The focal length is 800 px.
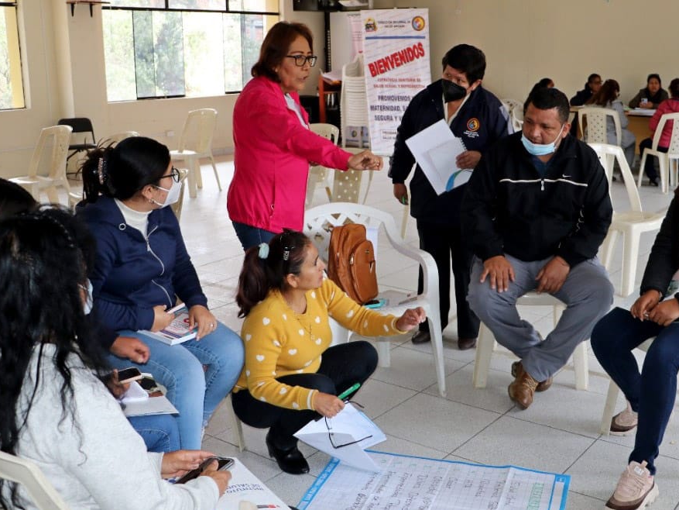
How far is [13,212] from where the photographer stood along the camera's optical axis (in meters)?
1.68

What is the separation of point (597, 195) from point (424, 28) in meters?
9.06

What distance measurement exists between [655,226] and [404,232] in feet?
6.99

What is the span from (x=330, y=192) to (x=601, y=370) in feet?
12.0

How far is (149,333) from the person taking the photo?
8.16ft

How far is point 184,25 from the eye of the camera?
11.0 metres

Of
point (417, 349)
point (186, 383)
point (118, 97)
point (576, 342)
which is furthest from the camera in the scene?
point (118, 97)

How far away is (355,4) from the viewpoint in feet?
40.4

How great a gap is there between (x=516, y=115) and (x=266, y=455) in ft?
27.8

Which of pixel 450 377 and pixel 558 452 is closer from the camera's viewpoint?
pixel 558 452

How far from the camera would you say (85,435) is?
136 centimetres

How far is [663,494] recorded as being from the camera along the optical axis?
2.43 metres

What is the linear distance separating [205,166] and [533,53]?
16.0 ft

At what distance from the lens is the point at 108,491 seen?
138 centimetres

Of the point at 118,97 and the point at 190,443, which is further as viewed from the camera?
the point at 118,97

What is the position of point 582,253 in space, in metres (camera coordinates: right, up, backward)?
(0.93, 0.01, -3.03)

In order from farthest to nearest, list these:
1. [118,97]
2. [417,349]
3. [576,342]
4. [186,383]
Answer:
[118,97]
[417,349]
[576,342]
[186,383]

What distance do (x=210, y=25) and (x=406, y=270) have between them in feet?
24.1

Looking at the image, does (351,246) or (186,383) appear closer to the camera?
(186,383)

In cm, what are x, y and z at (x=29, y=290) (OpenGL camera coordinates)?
(-52, -6, -135)

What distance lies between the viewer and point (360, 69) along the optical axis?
1182 cm

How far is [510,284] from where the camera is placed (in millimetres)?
3098

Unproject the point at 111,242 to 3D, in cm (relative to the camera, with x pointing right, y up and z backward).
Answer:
(-69, 4, -244)
